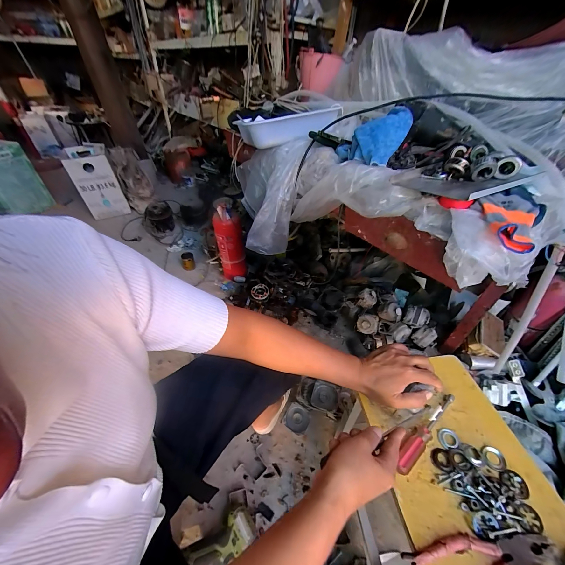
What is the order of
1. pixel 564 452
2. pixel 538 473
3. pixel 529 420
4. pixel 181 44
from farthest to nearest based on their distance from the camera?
pixel 181 44, pixel 529 420, pixel 564 452, pixel 538 473

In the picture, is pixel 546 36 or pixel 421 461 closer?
pixel 421 461

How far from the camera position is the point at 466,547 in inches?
12.09

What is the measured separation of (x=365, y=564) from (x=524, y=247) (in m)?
0.791

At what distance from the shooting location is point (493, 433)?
40.6 centimetres

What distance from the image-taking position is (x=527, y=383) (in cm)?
79.2

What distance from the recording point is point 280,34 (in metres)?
0.980

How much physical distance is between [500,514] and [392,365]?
225 mm

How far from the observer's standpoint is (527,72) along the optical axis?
1.919ft

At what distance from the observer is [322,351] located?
0.401m

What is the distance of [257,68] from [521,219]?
120.3cm

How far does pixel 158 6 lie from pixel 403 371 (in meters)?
2.638

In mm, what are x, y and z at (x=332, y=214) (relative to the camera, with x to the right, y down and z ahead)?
(230, -312, 1099)

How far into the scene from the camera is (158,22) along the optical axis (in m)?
1.639

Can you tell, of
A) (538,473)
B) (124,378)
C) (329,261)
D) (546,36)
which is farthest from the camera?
(329,261)

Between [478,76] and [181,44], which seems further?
[181,44]

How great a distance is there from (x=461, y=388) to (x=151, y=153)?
9.054 feet

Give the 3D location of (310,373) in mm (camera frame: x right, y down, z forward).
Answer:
(46, 149, 393)

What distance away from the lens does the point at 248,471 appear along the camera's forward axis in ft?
2.355

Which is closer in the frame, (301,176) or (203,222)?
(301,176)

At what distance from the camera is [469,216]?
41.6 centimetres

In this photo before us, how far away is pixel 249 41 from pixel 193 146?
4.272ft

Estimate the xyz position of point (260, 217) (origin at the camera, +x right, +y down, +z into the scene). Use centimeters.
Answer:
(-6.9, -20.3, 75.2)
